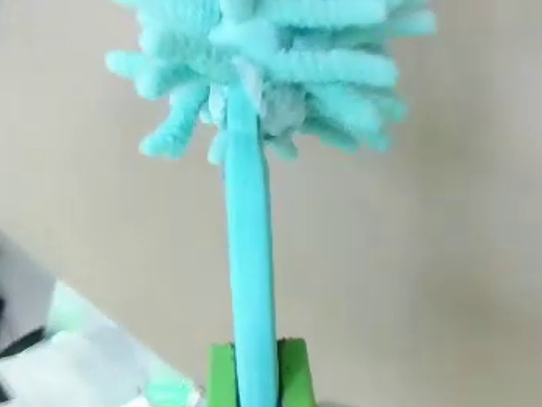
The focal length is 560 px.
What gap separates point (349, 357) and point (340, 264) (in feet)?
0.208

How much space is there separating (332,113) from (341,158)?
0.213 metres

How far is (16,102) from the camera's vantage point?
20.44 inches

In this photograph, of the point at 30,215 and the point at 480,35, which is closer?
the point at 480,35

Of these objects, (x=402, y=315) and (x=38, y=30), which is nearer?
(x=402, y=315)

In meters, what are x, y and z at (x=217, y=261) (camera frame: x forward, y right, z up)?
(0.410, -0.039, -0.042)

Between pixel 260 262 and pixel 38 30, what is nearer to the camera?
pixel 260 262

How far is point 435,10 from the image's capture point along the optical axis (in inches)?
12.90

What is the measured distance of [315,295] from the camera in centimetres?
37.3

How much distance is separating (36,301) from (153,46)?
1845 mm

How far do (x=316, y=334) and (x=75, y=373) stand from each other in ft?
1.062

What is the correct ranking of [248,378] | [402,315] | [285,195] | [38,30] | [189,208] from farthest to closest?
[38,30] > [189,208] > [285,195] > [402,315] > [248,378]

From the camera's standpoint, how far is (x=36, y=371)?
1.753 feet

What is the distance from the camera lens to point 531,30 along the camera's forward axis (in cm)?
30.0

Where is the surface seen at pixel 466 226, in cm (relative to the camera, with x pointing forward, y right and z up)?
(32.4, 11.8, -1.4)

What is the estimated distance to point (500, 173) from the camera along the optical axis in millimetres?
314

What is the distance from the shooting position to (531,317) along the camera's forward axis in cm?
30.6

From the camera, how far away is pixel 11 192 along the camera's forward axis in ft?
1.726

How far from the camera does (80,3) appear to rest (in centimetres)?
47.1

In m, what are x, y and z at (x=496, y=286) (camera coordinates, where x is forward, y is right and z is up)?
(0.317, 0.135, -0.049)

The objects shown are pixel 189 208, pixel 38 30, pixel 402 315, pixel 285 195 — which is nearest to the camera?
pixel 402 315

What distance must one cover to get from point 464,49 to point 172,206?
24.2 cm

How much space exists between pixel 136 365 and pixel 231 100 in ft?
1.774
